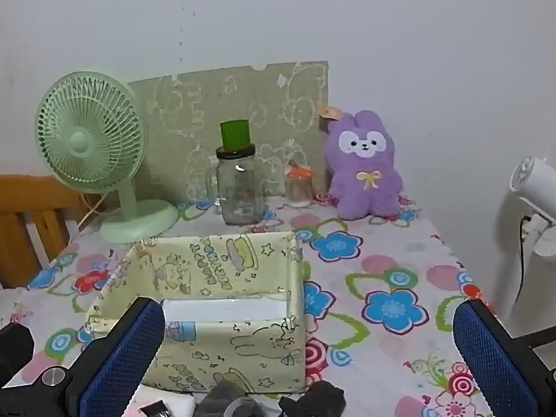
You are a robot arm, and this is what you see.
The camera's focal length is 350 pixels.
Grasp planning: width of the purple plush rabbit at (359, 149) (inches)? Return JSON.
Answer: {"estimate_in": 5}
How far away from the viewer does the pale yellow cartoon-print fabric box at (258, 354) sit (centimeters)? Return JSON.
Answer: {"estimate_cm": 27}
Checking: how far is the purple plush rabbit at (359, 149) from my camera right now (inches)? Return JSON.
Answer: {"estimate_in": 25}
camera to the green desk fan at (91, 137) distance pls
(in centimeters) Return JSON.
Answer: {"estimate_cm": 47}
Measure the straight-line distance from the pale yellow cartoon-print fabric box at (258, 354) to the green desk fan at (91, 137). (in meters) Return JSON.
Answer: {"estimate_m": 0.43}
